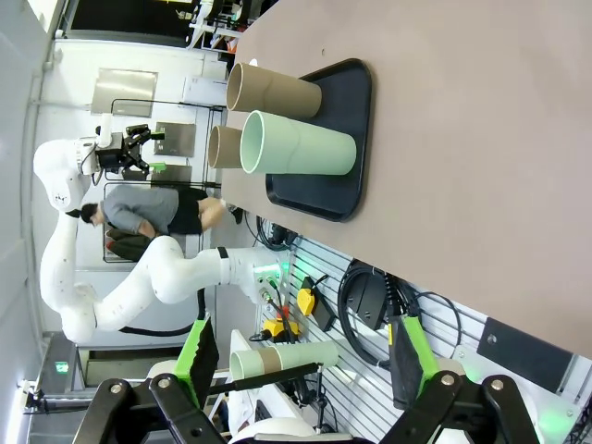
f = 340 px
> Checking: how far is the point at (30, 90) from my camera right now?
2.659 meters
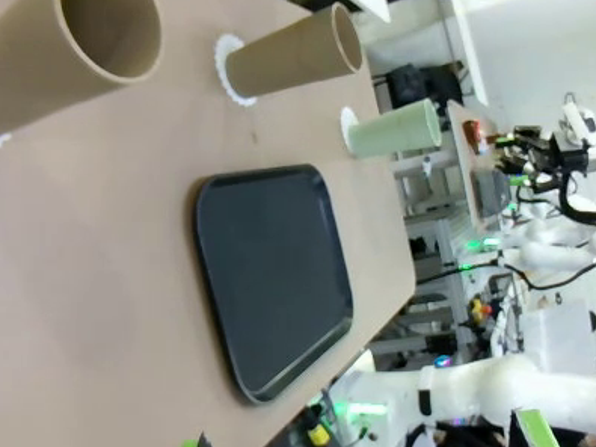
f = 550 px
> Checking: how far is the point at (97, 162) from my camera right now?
0.458 meters
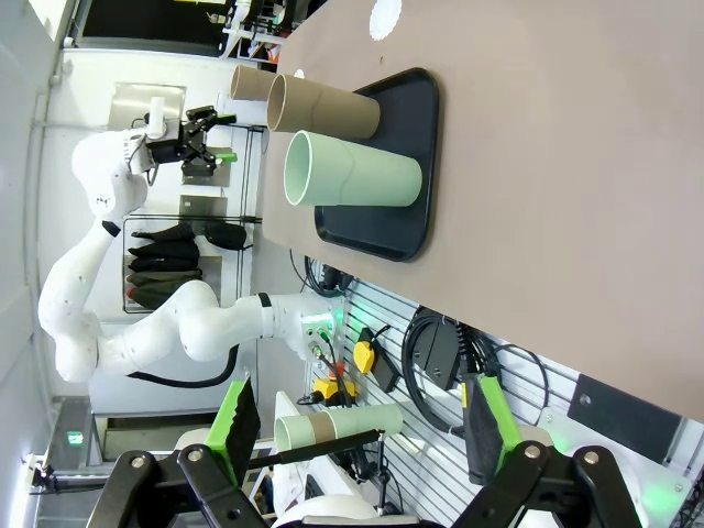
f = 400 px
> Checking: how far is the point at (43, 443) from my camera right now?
3.000 meters
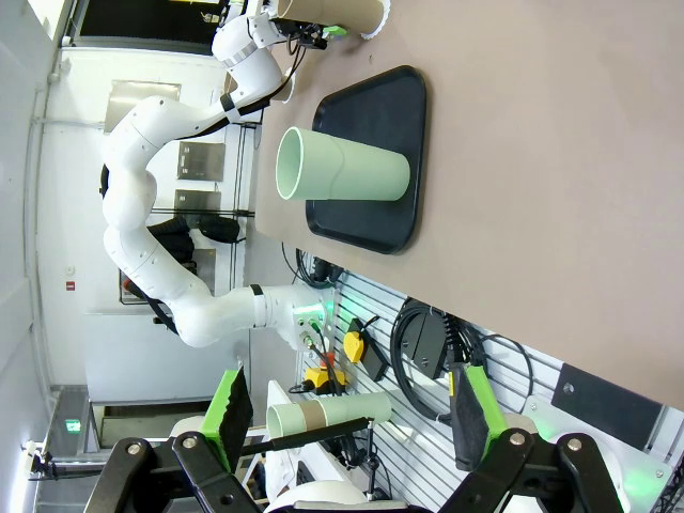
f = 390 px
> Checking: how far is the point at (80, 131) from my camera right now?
3.229 meters
